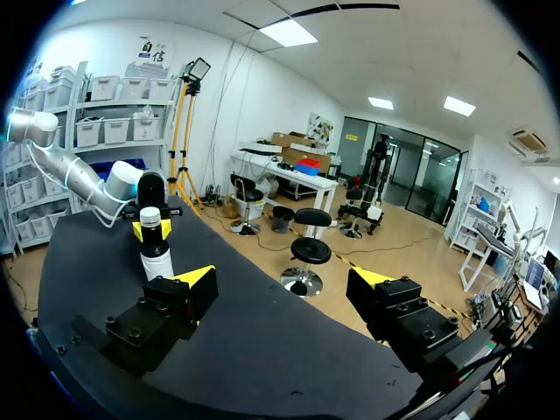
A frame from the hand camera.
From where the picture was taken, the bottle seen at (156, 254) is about 26 cm away.
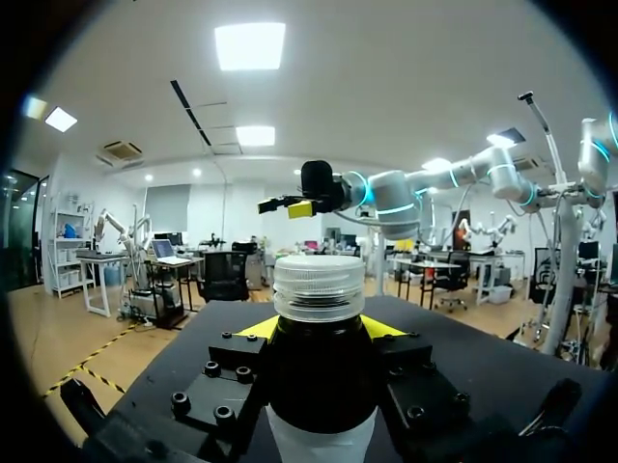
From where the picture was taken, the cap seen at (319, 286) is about 8 cm away.
